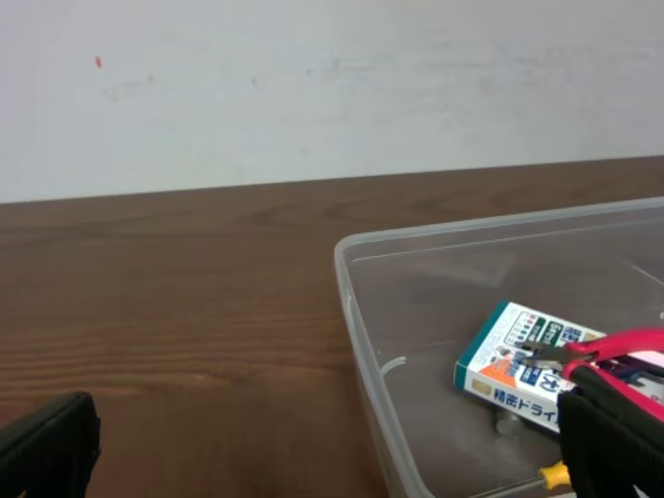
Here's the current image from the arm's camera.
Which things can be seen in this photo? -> There is a clear plastic bin holding a printed box, red-handled pliers and something yellow, on a brown wooden surface by a pale wall.
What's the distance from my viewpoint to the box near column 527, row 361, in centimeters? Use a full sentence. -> Looking through the camera, the box near column 527, row 361 is about 27.1cm away.
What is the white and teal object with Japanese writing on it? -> A small printed box
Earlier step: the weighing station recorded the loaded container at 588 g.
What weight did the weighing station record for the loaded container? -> It recorded 588 g.
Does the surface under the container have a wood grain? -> Yes, it has a visible wood grain.
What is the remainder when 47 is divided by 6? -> Five
